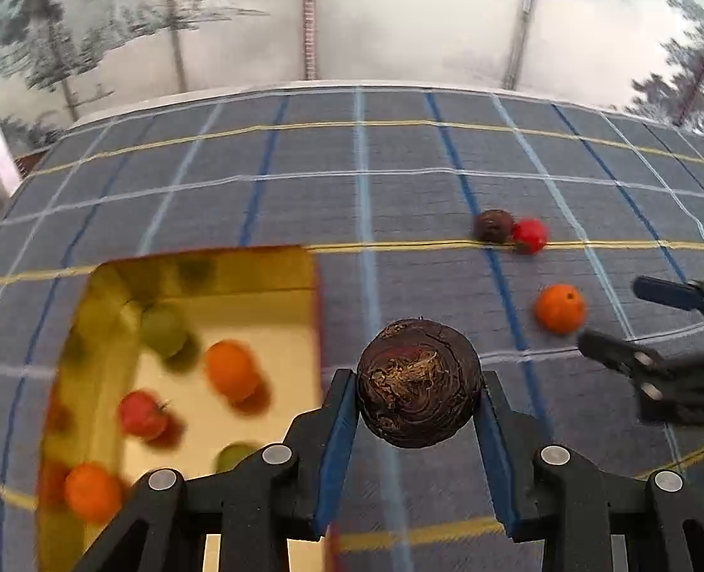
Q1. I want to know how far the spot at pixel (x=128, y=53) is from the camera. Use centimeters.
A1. 91.7 cm from the camera.

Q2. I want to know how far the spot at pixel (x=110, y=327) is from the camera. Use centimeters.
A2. 26.1 cm from the camera.

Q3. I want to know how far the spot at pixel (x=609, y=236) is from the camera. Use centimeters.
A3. 32.5 cm from the camera.

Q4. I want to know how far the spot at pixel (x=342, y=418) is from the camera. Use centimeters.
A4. 9.5 cm from the camera.

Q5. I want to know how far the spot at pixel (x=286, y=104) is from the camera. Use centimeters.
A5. 49.7 cm from the camera.

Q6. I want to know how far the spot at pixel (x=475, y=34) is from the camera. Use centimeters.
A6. 73.1 cm from the camera.

